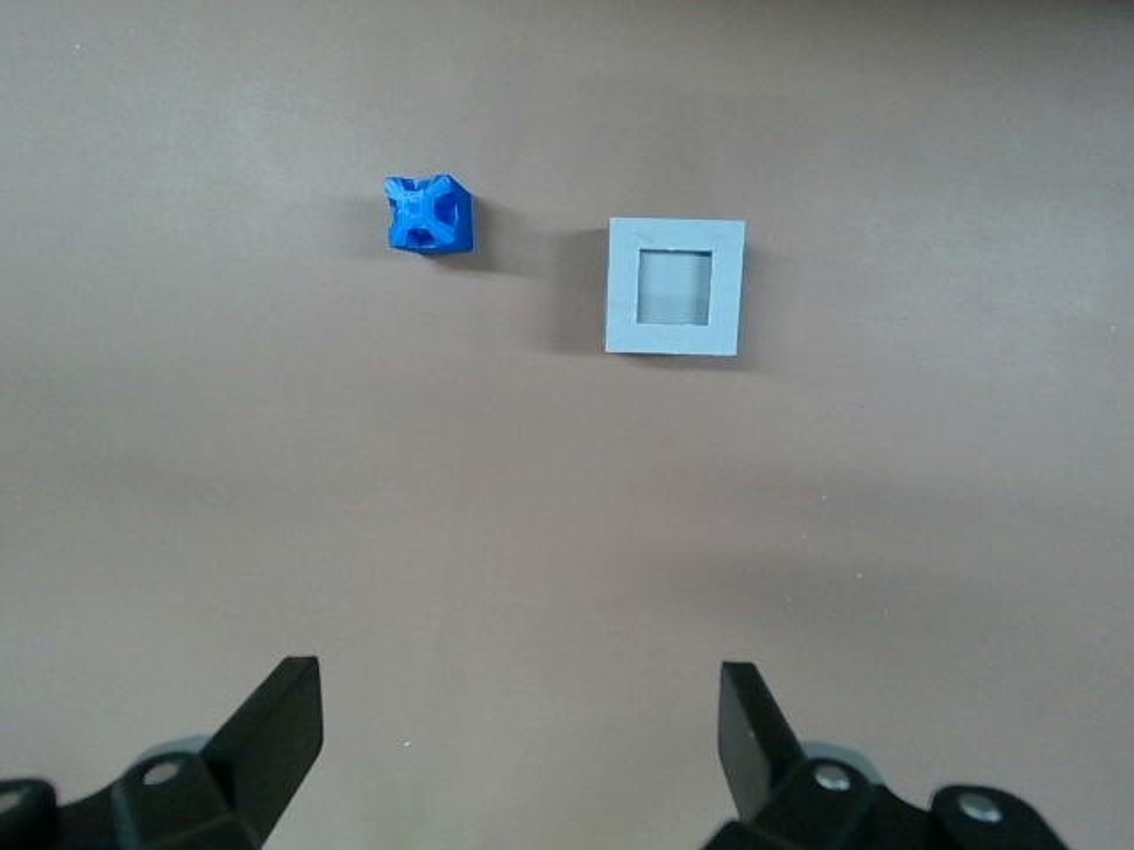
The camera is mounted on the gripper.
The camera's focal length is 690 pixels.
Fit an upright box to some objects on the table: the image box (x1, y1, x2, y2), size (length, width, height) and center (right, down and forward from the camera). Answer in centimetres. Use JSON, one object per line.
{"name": "blue plastic cube", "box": [384, 174, 475, 255], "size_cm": [4.9, 4.8, 8.9], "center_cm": [-9.3, -14.6, 48.9]}

